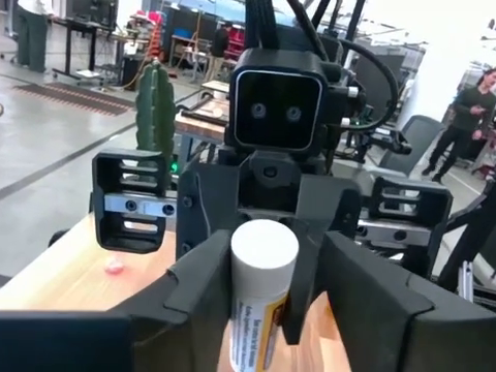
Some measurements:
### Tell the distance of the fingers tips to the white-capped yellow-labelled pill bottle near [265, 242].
about 13 mm

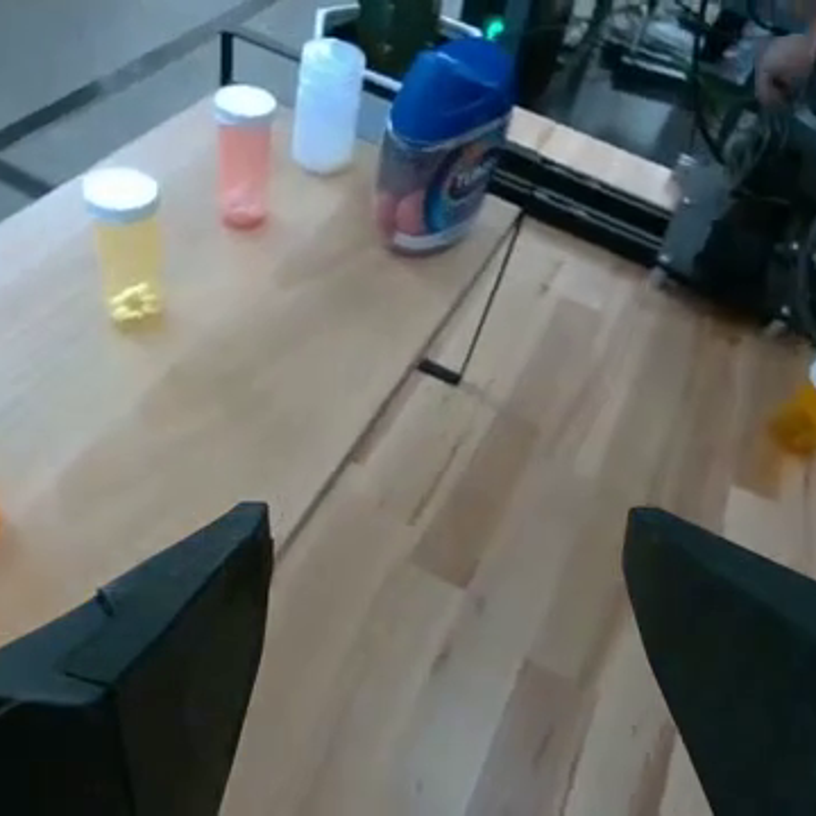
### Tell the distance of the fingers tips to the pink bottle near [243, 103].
about 277 mm

